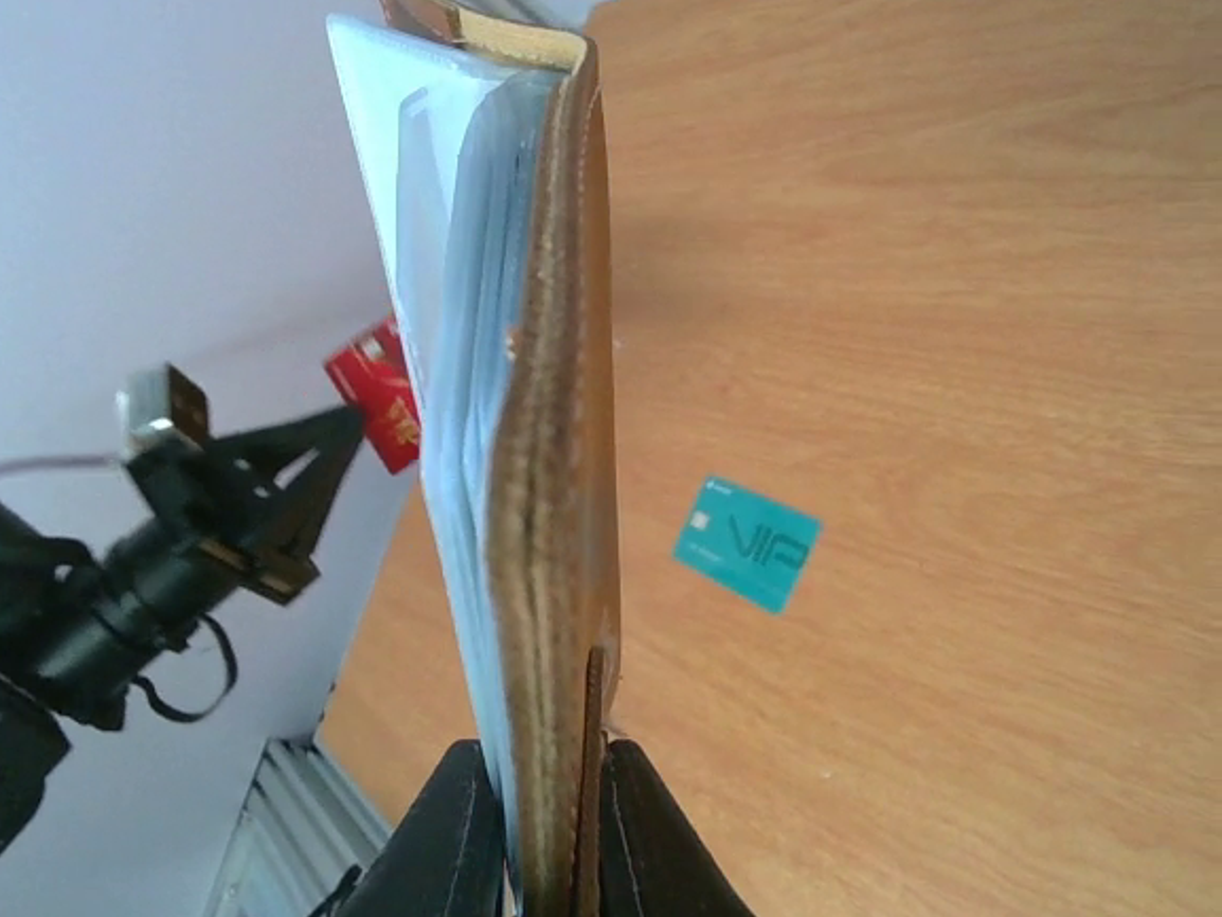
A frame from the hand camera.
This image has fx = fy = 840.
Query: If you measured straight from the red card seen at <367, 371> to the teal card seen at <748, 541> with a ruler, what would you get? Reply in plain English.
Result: approx 8.8in
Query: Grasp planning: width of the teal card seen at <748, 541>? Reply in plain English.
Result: I'd say 2.0in.
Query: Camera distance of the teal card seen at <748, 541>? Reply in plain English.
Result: Roughly 17.9in.
